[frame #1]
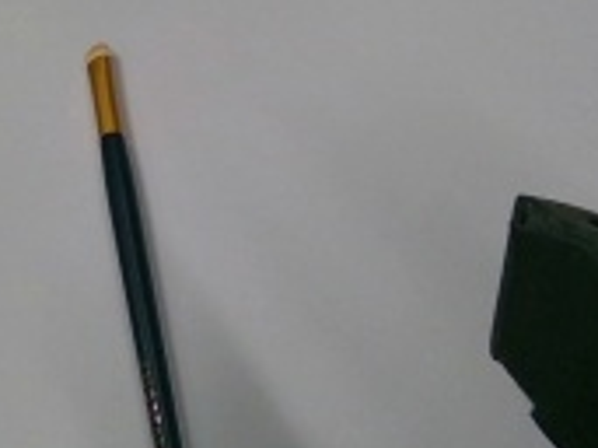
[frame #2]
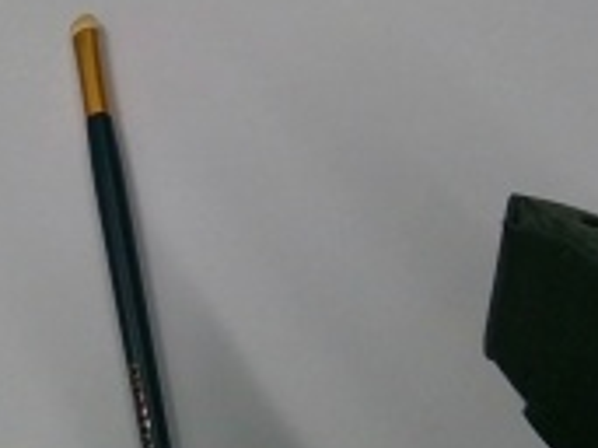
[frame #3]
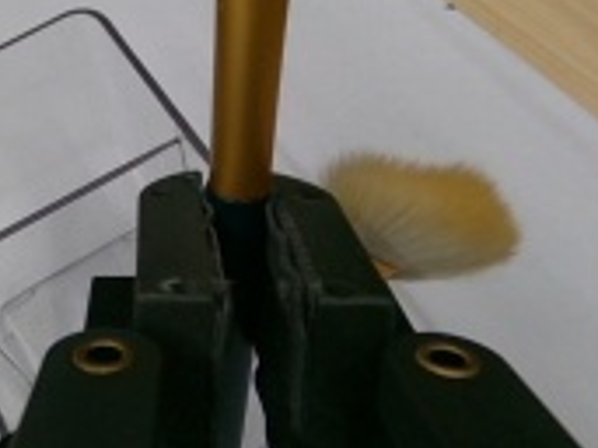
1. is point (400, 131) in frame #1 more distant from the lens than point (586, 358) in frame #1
Yes.
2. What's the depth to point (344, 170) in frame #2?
Somewhere near 19.6 cm.
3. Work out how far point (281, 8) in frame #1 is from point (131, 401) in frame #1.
About 13.7 cm, straight-line.
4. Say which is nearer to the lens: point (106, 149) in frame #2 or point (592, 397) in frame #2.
Going with point (592, 397) in frame #2.
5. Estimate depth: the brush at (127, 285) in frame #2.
Looks like 17.3 cm.
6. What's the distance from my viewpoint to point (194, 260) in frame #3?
About 8.3 cm.
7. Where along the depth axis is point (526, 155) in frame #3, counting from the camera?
Roughly 27.5 cm from the viewpoint.
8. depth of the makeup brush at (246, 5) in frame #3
It's 7.9 cm away.
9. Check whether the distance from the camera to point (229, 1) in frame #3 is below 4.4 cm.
No.
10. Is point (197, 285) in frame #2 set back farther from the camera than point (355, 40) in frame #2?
No.
